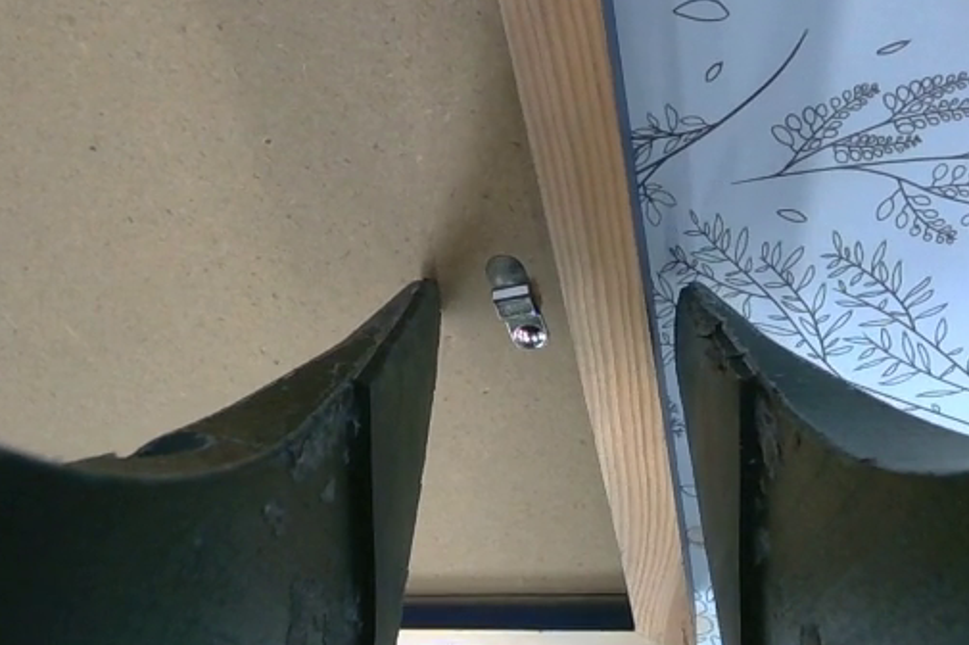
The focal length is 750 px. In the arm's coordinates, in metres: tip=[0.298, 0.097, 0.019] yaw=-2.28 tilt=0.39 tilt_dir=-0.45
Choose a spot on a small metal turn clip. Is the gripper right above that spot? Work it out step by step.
Small metal turn clip: pixel (517, 306)
Where the gripper would land: (555, 300)
Gap right in the picture ≈ -0.009 m
Gap up in the picture ≈ -0.005 m
Picture right, in the arm's axes = (cos(yaw), sin(yaw)) = (cos(-2.28), sin(-2.28)) = (-0.651, -0.759)
Picture up, in the arm's axes = (-sin(yaw), cos(yaw)) = (0.759, -0.651)
Move = gap right · picture right + gap up · picture up = -0.009 · (-0.651, -0.759) + (-0.005) · (0.759, -0.651) = (0.002, 0.010) m
Target = tip + move = (0.298, 0.097) + (0.002, 0.010) = (0.300, 0.107) m
Length of the move = √(0.002² + 0.010²) = 0.010 m
Lined up (within 0.02 m)? 0.010 < 0.02, so yes
